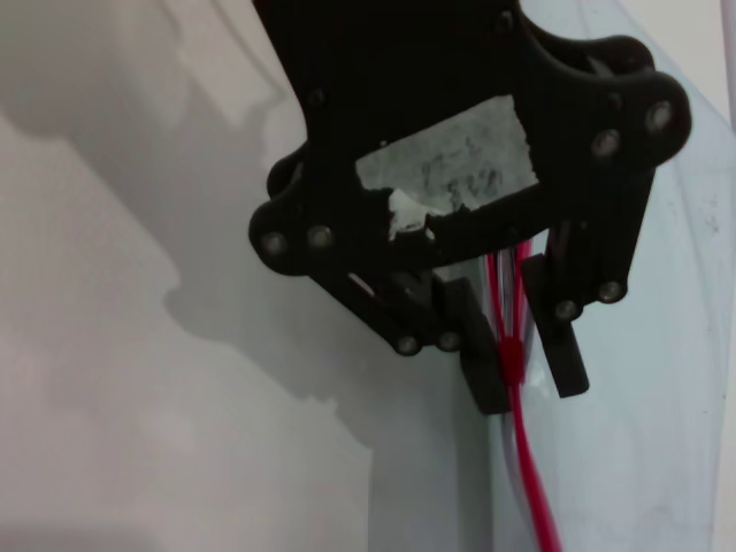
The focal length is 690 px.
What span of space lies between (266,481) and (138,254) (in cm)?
7.6

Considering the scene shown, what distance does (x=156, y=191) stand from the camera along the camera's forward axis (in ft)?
0.667

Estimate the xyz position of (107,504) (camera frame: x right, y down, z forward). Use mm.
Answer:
(-70, 59, 183)

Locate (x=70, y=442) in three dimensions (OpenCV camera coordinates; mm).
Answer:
(-78, 42, 180)

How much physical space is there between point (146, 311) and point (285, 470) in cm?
6.4

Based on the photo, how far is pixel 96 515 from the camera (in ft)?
0.594

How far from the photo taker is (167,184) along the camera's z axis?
0.206 m

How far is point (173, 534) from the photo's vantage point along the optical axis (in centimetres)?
19.1

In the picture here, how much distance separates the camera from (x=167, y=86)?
8.26 inches

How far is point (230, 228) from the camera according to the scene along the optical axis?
0.709 feet

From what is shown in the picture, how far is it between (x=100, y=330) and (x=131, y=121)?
6.1 centimetres

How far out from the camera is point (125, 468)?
187mm

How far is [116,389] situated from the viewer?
7.41 inches

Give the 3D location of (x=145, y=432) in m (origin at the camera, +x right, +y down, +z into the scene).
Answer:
(-0.063, 0.042, 0.191)

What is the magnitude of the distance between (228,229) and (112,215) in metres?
0.035

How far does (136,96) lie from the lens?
204mm

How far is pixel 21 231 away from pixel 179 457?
7.3 centimetres
